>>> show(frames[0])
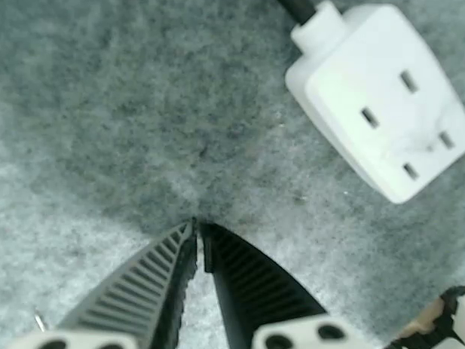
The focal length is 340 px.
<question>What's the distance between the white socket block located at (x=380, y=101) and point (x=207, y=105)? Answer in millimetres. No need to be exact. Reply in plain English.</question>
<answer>Straight-line distance, the white socket block located at (x=380, y=101) to point (x=207, y=105): 41 mm.</answer>
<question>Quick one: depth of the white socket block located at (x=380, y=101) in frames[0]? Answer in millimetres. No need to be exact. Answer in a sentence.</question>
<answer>The camera depth at the white socket block located at (x=380, y=101) in frames[0] is 79 mm.</answer>
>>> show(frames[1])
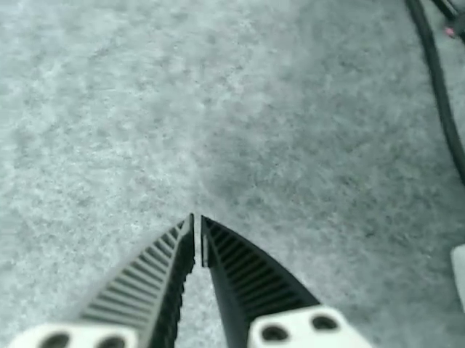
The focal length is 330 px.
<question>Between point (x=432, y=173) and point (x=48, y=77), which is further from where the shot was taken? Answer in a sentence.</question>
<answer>Of point (x=48, y=77) and point (x=432, y=173), the one with the larger depth is point (x=48, y=77).</answer>
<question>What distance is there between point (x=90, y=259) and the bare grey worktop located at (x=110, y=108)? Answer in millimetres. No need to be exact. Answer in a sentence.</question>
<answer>The direct distance between point (x=90, y=259) and the bare grey worktop located at (x=110, y=108) works out to 65 mm.</answer>
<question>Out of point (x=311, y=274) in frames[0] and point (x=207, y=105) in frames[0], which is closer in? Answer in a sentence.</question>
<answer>Looking at point (x=311, y=274) in frames[0] and point (x=207, y=105) in frames[0], the camera sits closer to point (x=207, y=105) in frames[0].</answer>
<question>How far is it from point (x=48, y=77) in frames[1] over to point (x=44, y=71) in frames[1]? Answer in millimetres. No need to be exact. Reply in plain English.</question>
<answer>Straight-line distance, point (x=48, y=77) in frames[1] to point (x=44, y=71) in frames[1]: 3 mm.</answer>
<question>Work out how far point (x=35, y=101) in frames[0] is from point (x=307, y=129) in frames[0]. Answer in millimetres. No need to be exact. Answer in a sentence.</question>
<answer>The distance separating point (x=35, y=101) in frames[0] and point (x=307, y=129) in frames[0] is roughly 70 mm.</answer>
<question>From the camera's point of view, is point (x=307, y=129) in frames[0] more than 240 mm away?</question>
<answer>no</answer>
